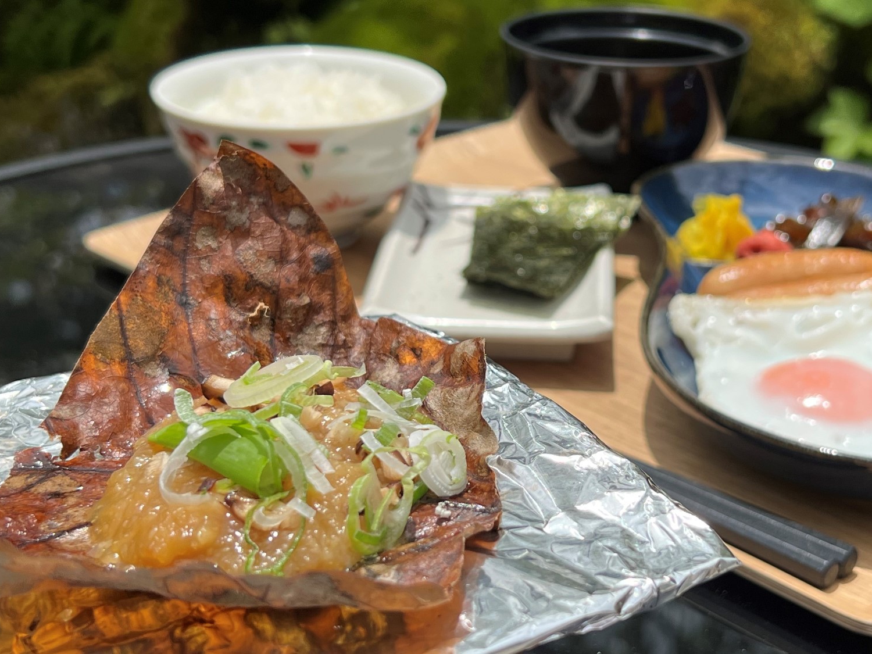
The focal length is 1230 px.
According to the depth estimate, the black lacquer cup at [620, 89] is 21.1 in from the camera.
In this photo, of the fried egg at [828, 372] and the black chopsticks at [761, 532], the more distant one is the fried egg.
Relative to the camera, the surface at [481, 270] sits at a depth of 19.0 in.
